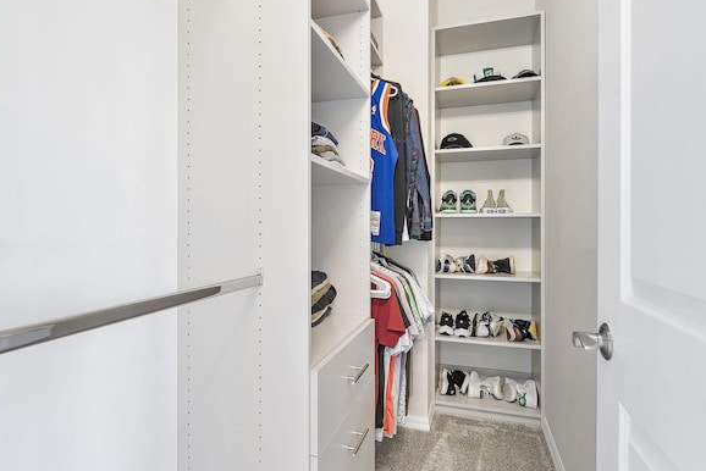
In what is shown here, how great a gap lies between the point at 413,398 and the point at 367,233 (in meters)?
1.29

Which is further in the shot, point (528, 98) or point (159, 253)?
point (528, 98)

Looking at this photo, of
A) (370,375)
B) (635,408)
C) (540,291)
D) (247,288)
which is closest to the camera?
(635,408)

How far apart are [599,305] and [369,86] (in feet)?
3.61

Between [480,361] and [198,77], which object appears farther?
[480,361]

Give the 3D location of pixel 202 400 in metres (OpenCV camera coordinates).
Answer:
(-0.39, 0.43, 1.00)

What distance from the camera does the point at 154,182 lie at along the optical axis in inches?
37.1

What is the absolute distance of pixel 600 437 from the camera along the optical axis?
79 centimetres

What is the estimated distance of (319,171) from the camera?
113cm

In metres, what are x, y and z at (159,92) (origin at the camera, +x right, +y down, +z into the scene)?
(-0.49, -0.36, 0.95)

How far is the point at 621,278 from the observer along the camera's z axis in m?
0.70

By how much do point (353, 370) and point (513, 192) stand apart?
202 cm

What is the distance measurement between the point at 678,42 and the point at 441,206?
213 cm

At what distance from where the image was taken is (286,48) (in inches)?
36.7

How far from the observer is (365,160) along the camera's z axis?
4.89 ft

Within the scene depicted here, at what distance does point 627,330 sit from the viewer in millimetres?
667

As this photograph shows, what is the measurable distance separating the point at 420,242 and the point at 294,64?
1514 millimetres

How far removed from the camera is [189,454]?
1.01 meters

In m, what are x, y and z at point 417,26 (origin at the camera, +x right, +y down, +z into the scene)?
(0.38, -1.23, 2.25)

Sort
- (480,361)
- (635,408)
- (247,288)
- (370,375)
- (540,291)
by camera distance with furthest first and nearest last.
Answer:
(480,361)
(540,291)
(370,375)
(247,288)
(635,408)

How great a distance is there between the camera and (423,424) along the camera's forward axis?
2.27 meters

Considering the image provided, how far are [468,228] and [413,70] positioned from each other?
119 centimetres
